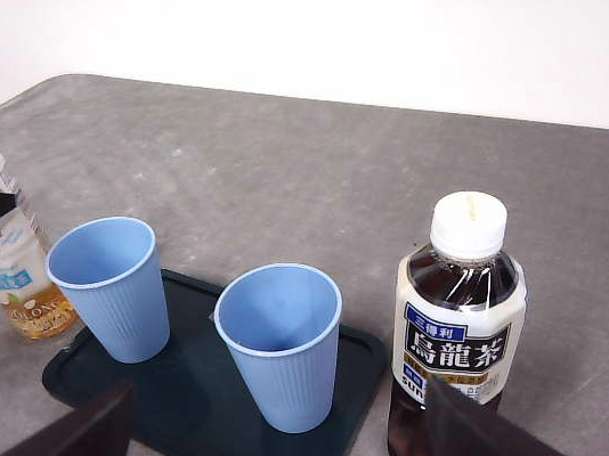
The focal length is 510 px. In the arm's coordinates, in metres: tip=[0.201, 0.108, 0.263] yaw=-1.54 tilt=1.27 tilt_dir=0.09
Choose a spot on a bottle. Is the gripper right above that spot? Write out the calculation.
Bottle: at (461, 290)
Where the gripper would land: below the image
Offset right in the image ≈ 0.072 m
Offset up in the image ≈ 0.102 m
Image right, in the arm's axes = (cos(yaw), sin(yaw)) = (cos(-1.54), sin(-1.54)) = (0.031, -1.000)
Image up, in the arm's axes = (-sin(yaw), cos(yaw)) = (1.000, 0.031)
Move = offset right * image right + offset up * image up = 0.072 * (0.031, -1.000) + 0.102 * (1.000, 0.031) = (0.104, -0.069) m
New position = tip + move = (0.201, 0.108) + (0.104, -0.069) = (0.305, 0.039) m
Length of the move = sqrt(0.104^2 + (-0.069)^2) = 0.125 m
Lined up (within 0.02 m)? 0.125 >= 0.02, so no
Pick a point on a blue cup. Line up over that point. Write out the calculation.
Blue cup: at (104, 267)
Where the gripper would land: below the image
Offset right in the image ≈ -0.175 m
Offset up in the image ≈ 0.266 m
Image right, in the arm's axes = (cos(yaw), sin(yaw)) = (cos(-1.54), sin(-1.54)) = (0.031, -1.000)
Image up, in the arm's axes = (-sin(yaw), cos(yaw)) = (1.000, 0.031)
Move = offset right * image right + offset up * image up = -0.175 * (0.031, -1.000) + 0.266 * (1.000, 0.031) = (0.261, 0.183) m
New position = tip + move = (0.201, 0.108) + (0.261, 0.183) = (0.462, 0.291) m
Length of the move = sqrt(0.261^2 + 0.183^2) = 0.319 m
Lined up before moving (within 0.02 m)? 0.319 >= 0.02, so no
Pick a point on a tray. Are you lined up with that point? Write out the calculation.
Tray: at (197, 415)
Where the gripper would land: below the image
Offset right in the image ≈ -0.100 m
Offset up in the image ≈ 0.164 m
Image right, in the arm's axes = (cos(yaw), sin(yaw)) = (cos(-1.54), sin(-1.54)) = (0.031, -1.000)
Image up, in the arm's axes = (-sin(yaw), cos(yaw)) = (1.000, 0.031)
Move = offset right * image right + offset up * image up = -0.100 * (0.031, -1.000) + 0.164 * (1.000, 0.031) = (0.161, 0.105) m
New position = tip + move = (0.201, 0.108) + (0.161, 0.105) = (0.362, 0.213) m
Length of the move = sqrt(0.161^2 + 0.105^2) = 0.192 m
Lined up (within 0.02 m)? 0.192 >= 0.02, so no
